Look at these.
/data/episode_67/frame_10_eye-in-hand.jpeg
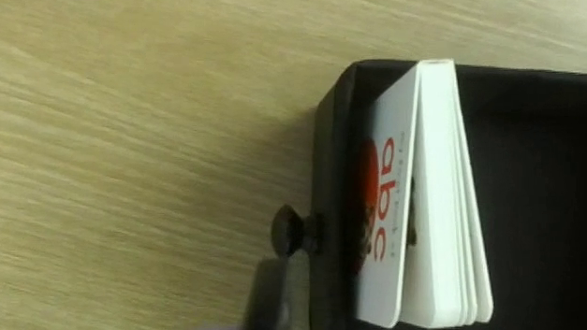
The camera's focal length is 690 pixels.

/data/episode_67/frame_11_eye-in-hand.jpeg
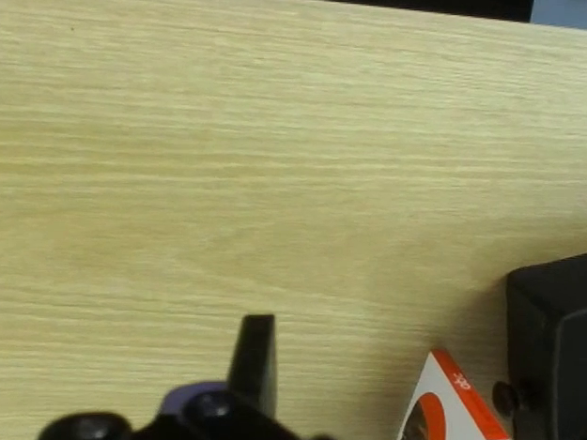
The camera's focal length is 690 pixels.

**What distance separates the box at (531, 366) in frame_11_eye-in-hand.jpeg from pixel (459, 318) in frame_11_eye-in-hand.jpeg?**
Around 0.06 m, point to point.

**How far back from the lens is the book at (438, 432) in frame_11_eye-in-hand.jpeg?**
It's about 0.39 m away.

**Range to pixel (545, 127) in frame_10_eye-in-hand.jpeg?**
Around 0.35 m.

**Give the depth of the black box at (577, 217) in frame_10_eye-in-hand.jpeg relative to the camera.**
The camera is 0.34 m from the black box at (577, 217) in frame_10_eye-in-hand.jpeg.

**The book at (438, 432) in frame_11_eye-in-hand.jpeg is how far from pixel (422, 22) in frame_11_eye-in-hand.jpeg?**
Around 0.23 m, point to point.

